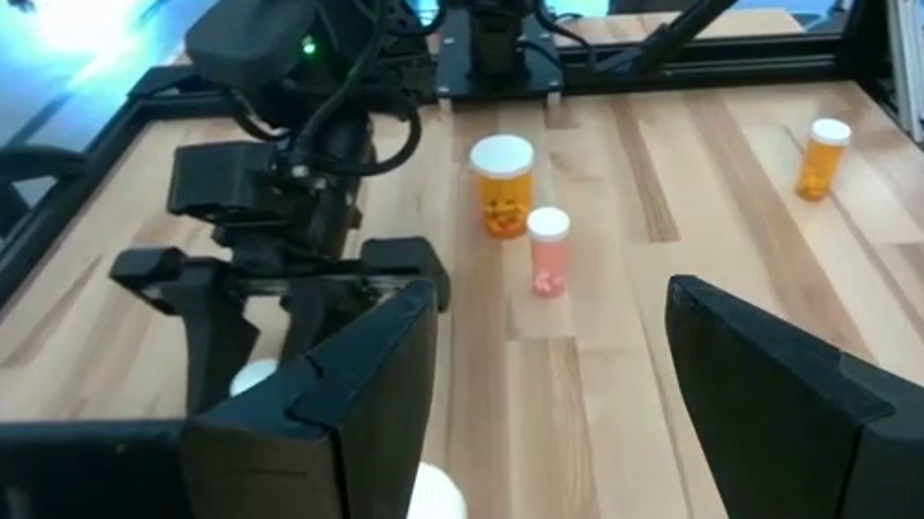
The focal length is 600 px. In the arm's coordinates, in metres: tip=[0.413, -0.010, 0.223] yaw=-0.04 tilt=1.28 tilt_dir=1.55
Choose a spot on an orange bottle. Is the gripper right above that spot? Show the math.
Orange bottle: at (830, 138)
Going straight down, the gripper lands: below the image
Gap right in the image ~ 0.223 m
Gap up in the image ~ 0.299 m
Image right, in the arm's axes = (cos(yaw), sin(yaw)) = (cos(-0.04), sin(-0.04)) = (0.999, -0.040)
Image up, in the arm's axes = (-sin(yaw), cos(yaw)) = (0.040, 0.999)
Move = gap right * image right + gap up * image up = 0.223 * (0.999, -0.040) + 0.299 * (0.040, 0.999) = (0.235, 0.290) m
Goal = tip + move = (0.413, -0.010) + (0.235, 0.290) = (0.648, 0.280) m
Length of the move = sqrt(0.235**2 + 0.290**2) = 0.373 m
Lined up (within 0.02 m)? 0.373 >= 0.02, so no
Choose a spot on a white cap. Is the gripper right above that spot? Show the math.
White cap: at (503, 154)
Going straight down, the gripper lands: below the image
Gap right in the image ~ -0.013 m
Gap up in the image ~ 0.286 m
Image right, in the arm's axes = (cos(yaw), sin(yaw)) = (cos(-0.04), sin(-0.04)) = (0.999, -0.040)
Image up, in the arm's axes = (-sin(yaw), cos(yaw)) = (0.040, 0.999)
Move = gap right * image right + gap up * image up = -0.013 * (0.999, -0.040) + 0.286 * (0.040, 0.999) = (-0.002, 0.286) m
Goal = tip + move = (0.413, -0.010) + (-0.002, 0.286) = (0.411, 0.276) m
Length of the move = sqrt((-0.002)**2 + 0.286**2) = 0.286 m
Lined up (within 0.02 m)? 0.286 >= 0.02, so no
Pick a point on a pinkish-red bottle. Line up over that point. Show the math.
Pinkish-red bottle: at (550, 223)
Going straight down, the gripper lands: below the image
Gap right in the image ~ 0.014 m
Gap up in the image ~ 0.217 m
Image right, in the arm's axes = (cos(yaw), sin(yaw)) = (cos(-0.04), sin(-0.04)) = (0.999, -0.040)
Image up, in the arm's axes = (-sin(yaw), cos(yaw)) = (0.040, 0.999)
Move = gap right * image right + gap up * image up = 0.014 * (0.999, -0.040) + 0.217 * (0.040, 0.999) = (0.023, 0.216) m
Goal = tip + move = (0.413, -0.010) + (0.023, 0.216) = (0.436, 0.206) m
Length of the move = sqrt(0.023**2 + 0.216**2) = 0.217 m
Lined up before the move (within 0.02 m)? 0.217 >= 0.02, so no
